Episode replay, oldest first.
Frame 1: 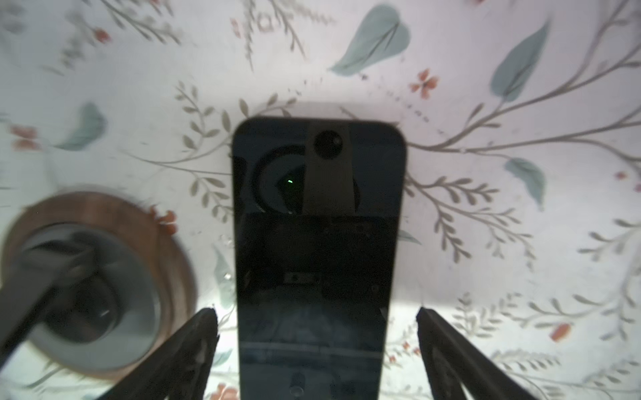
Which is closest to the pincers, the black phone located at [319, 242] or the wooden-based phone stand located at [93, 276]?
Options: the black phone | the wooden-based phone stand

the black phone

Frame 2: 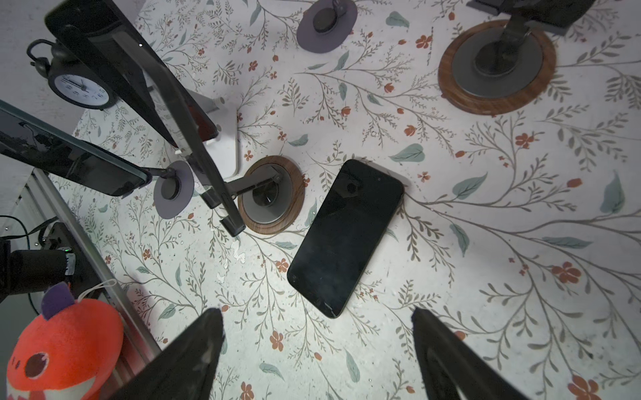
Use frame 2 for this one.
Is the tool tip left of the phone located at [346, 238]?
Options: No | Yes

Yes

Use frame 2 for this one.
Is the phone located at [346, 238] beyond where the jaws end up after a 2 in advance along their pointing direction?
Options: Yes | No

Yes

